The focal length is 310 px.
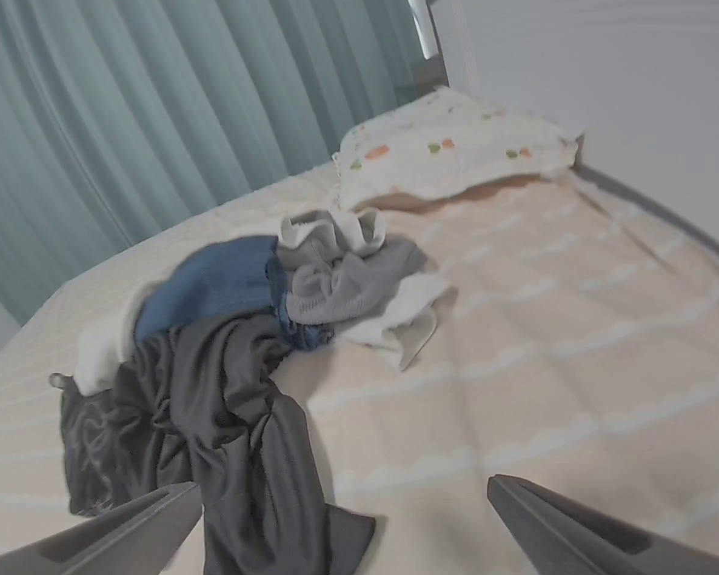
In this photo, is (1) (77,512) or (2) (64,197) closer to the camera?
(1) (77,512)

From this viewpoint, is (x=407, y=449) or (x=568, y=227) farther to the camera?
(x=568, y=227)

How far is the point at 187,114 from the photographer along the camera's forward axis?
1225 mm

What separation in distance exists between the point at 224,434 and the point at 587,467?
26.0 cm

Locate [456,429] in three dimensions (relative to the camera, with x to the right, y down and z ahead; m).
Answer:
(0.070, 0.098, 0.203)

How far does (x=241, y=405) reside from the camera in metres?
0.23

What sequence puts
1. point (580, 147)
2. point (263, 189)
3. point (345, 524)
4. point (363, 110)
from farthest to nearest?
1. point (363, 110)
2. point (263, 189)
3. point (580, 147)
4. point (345, 524)

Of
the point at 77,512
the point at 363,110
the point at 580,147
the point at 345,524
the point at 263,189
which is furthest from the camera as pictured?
the point at 363,110

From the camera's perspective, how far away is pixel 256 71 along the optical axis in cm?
116.8

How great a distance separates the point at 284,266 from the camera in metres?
0.31

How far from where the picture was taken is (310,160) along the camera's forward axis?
1.41 m

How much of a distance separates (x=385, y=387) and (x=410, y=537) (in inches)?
4.76

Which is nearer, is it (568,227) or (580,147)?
(568,227)

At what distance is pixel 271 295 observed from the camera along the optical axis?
296 millimetres

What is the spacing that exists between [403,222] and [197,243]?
603 mm

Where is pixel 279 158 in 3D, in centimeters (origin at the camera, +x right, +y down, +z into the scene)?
(-36.0, -60.1, 138.5)

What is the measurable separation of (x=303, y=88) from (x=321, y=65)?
12.6cm

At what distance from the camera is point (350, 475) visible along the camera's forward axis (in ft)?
0.64

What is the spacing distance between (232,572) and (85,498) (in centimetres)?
20.9

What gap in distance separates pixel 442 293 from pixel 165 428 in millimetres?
290

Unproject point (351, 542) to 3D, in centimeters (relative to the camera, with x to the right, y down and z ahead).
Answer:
(-0.2, 14.7, 14.7)

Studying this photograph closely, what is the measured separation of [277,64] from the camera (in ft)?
3.82

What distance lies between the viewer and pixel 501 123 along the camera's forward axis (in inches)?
19.72
